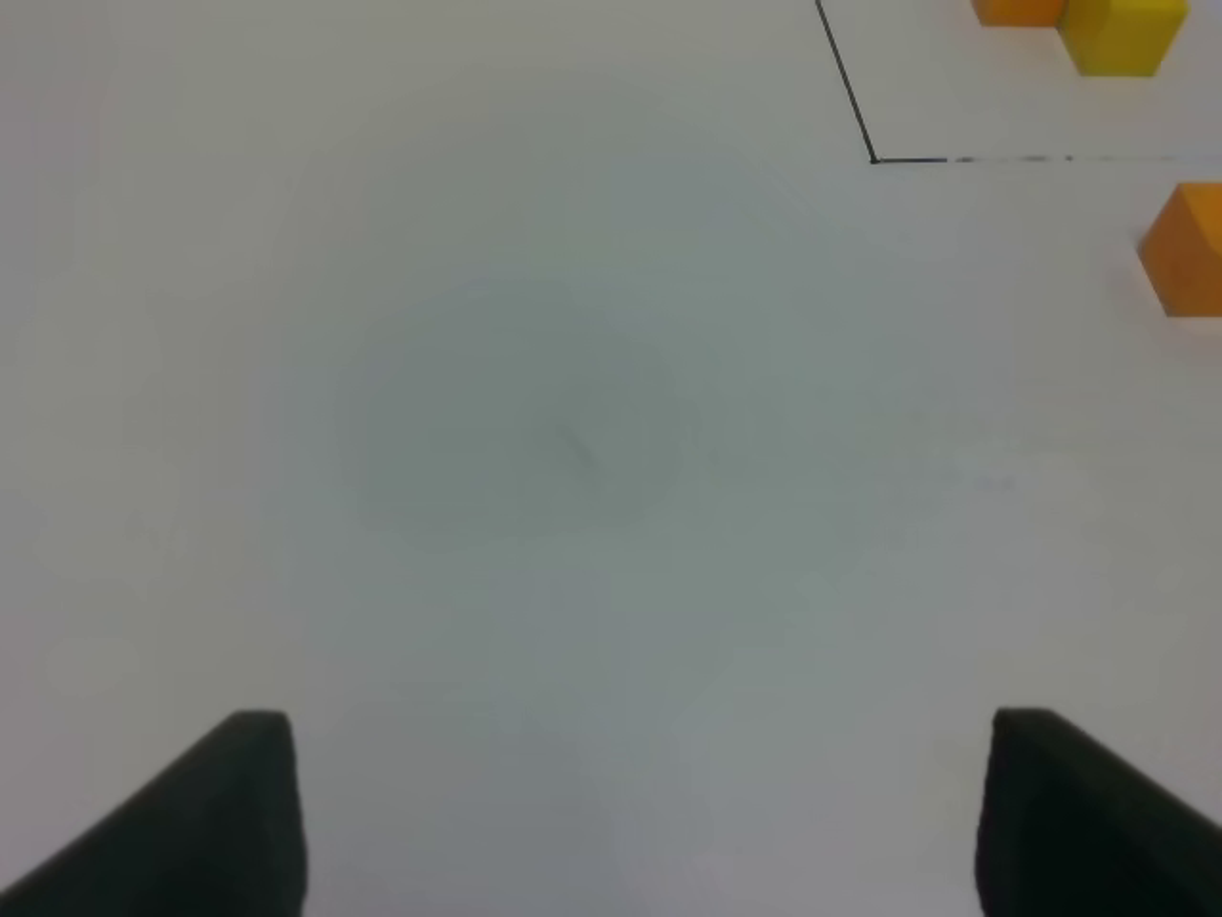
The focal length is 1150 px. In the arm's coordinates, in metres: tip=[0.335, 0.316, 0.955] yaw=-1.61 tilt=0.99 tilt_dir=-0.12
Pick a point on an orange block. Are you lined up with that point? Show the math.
Orange block: pixel (1180, 249)
Spot straight below the gripper: below the picture
Offset right in the picture ≈ 0.249 m
Offset up in the picture ≈ 0.286 m
Picture right, in the arm's axes = (cos(yaw), sin(yaw)) = (cos(-1.61), sin(-1.61)) = (-0.039, -0.999)
Picture up, in the arm's axes = (-sin(yaw), cos(yaw)) = (0.999, -0.039)
Move = offset right · picture right + offset up · picture up = 0.249 · (-0.039, -0.999) + 0.286 · (0.999, -0.039) = (0.276, -0.260) m
Target = tip + move = (0.335, 0.316) + (0.276, -0.260) = (0.611, 0.056) m
Distance to move = √(0.276² + (-0.260)²) = 0.379 m
Lined up (within 0.02 m)? 0.379 ≥ 0.02, so no
